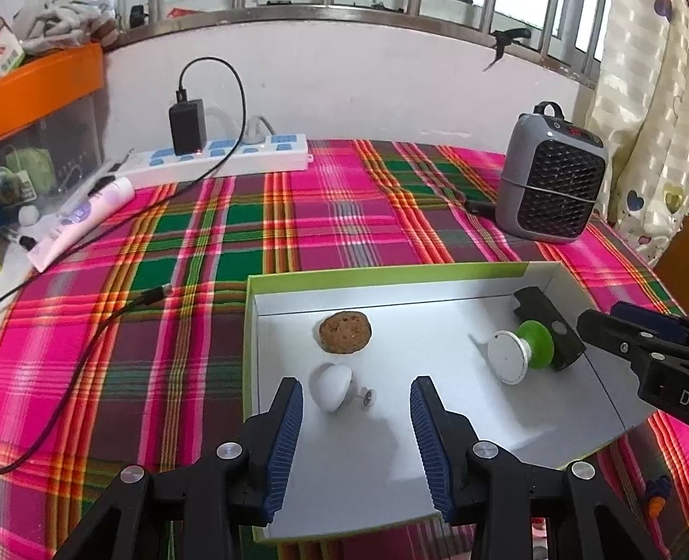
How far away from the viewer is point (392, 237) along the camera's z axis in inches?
11.53

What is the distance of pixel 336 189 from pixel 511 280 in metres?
0.208

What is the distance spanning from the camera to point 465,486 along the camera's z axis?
62 mm

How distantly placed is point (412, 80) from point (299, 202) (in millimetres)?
338

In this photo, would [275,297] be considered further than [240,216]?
No

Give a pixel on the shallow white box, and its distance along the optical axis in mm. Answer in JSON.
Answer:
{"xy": [546, 280], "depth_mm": 242}

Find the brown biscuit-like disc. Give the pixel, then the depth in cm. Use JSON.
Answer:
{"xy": [345, 332], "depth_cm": 18.3}

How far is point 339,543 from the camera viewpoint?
11.8cm

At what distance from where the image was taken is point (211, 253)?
262mm

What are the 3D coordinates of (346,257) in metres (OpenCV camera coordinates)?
(0.001, -0.018, 0.267)

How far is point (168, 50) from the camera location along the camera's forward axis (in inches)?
14.85

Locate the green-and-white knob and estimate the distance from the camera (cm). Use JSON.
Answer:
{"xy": [522, 353], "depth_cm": 16.8}

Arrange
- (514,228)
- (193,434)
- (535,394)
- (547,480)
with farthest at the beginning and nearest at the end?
(514,228) → (535,394) → (193,434) → (547,480)

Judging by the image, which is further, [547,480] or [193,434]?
[193,434]

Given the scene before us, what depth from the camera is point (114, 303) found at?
0.214 metres

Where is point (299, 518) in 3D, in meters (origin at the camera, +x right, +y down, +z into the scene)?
(-0.022, 0.109, 0.124)

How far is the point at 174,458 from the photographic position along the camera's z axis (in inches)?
5.51

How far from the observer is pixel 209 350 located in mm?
193

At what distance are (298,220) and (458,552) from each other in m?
0.282

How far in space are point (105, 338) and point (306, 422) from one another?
0.514 feet
